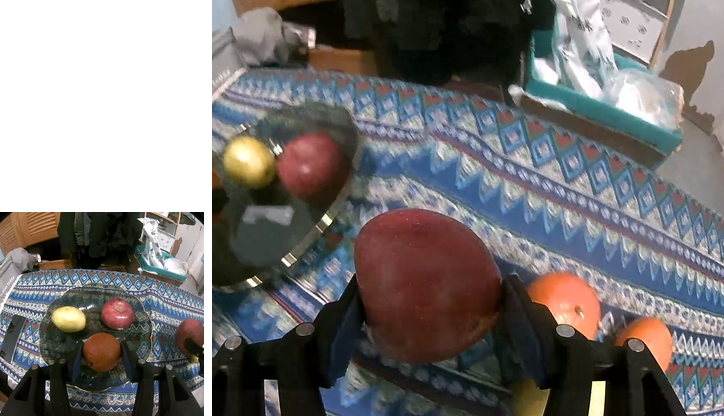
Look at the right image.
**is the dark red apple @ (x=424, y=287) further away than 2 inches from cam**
yes

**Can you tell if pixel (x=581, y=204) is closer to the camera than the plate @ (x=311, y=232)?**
no

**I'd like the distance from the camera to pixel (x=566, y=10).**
About 0.346 meters from the camera.

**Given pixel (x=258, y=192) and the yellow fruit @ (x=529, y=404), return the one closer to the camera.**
It's the yellow fruit @ (x=529, y=404).

